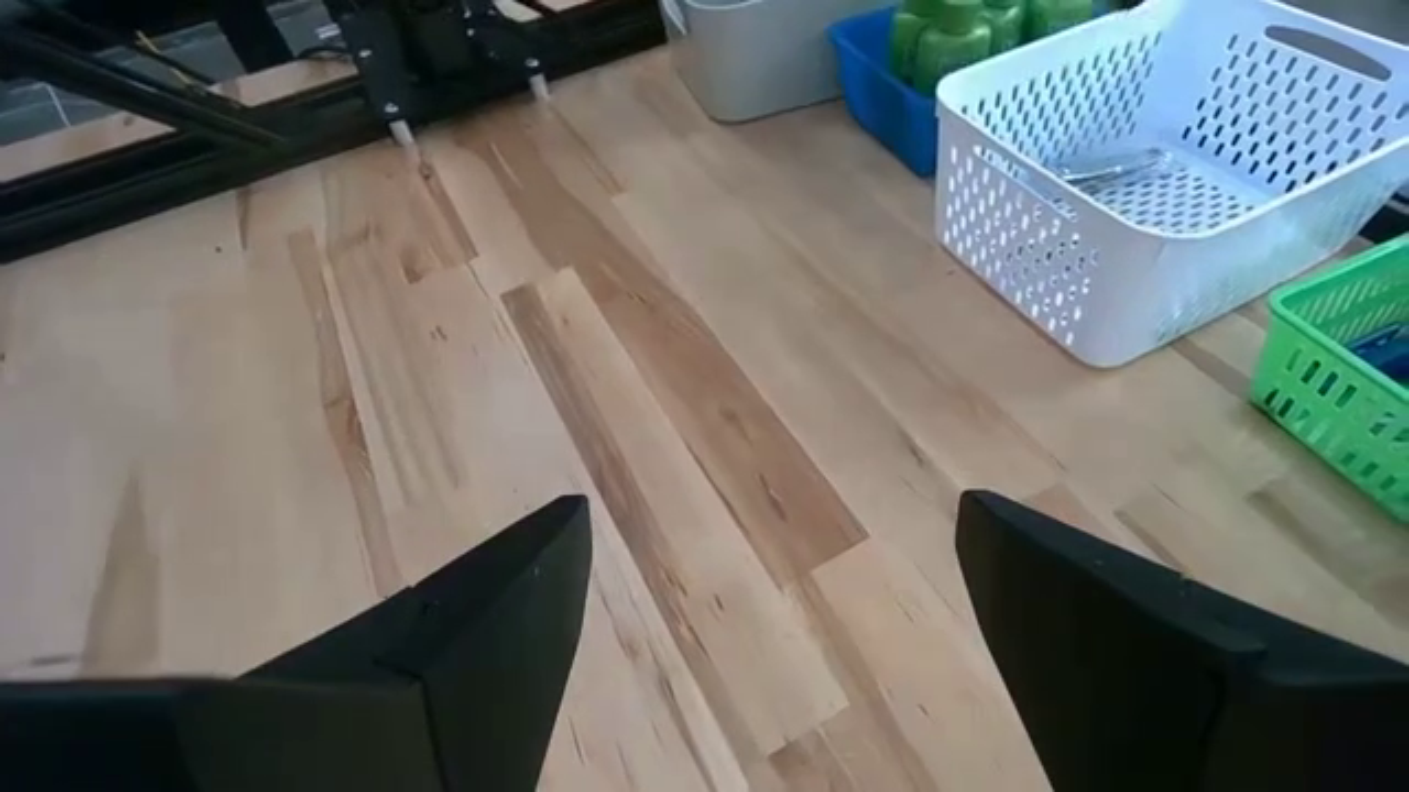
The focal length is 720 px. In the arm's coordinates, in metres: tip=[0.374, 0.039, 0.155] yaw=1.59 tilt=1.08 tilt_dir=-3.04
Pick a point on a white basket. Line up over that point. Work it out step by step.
White basket: pixel (1240, 84)
Spot straight below the gripper: (823, 781)
Offset right in the image ~ 0.257 m
Offset up in the image ~ 0.324 m
Image right, in the arm's axes = (cos(yaw), sin(yaw)) = (cos(1.59), sin(1.59)) = (-0.019, 1.000)
Image up, in the arm's axes = (-sin(yaw), cos(yaw)) = (-1.000, -0.019)
Move = offset right * image right + offset up * image up = 0.257 * (-0.019, 1.000) + 0.324 * (-1.000, -0.019) = (-0.329, 0.251) m
Target = tip + move = (0.374, 0.039) + (-0.329, 0.251) = (0.045, 0.290) m
Distance to move = sqrt((-0.329)**2 + 0.251**2) = 0.414 m
Already lined up (within 0.02 m)? 0.414 >= 0.02, so no
